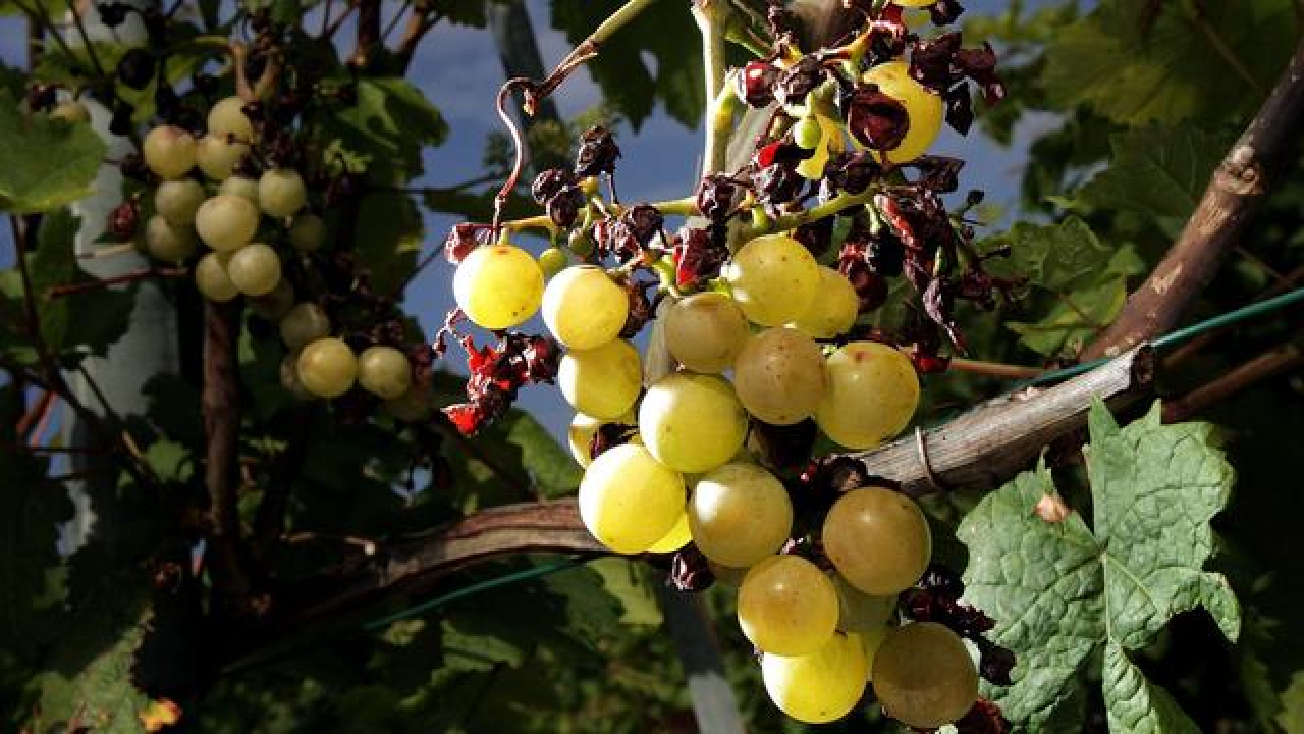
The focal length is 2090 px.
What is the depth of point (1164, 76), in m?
0.618
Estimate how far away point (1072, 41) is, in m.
0.642
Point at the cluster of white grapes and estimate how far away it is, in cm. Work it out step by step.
Location: (251, 251)
Edge pixels: (161, 129), (398, 414)
Size in the image = √((398 - 161)² + (414 - 129)²) = 371 px
Actual size ≈ 9.5 cm
Depth = focal length · actual size / size in the image = 2090 · 9.5 / 371 = 53.5 cm
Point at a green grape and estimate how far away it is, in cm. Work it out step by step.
Location: (818, 679)
Edge pixels: (767, 692), (868, 665)
Size in the image = √((868 - 767)² + (692 - 665)²) = 105 px
Actual size ≈ 1.7 cm
Depth = focal length · actual size / size in the image = 2090 · 1.7 / 105 = 33.8 cm
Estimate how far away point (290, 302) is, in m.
0.549
